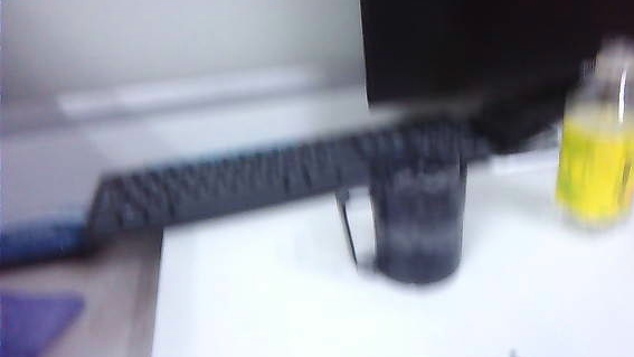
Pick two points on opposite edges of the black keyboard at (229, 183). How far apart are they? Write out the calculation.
Real span ≈ 43.4 cm
Edge pixels: (90, 210), (480, 135)
Span in the image = √((480 - 90)² + (210 - 135)²) = 397 px
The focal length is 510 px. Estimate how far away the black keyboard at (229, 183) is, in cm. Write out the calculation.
Depth = focal length × real span / span in the image = 510 × 43.4 / 397 = 55.8 cm
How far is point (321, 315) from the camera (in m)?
0.394
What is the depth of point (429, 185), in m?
0.387
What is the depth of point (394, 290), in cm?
41.4
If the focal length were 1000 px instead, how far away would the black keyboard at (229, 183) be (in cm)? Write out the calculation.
Depth = focal length × real span / span in the image = 1000 × 43.4 / 397 = 109.3 cm
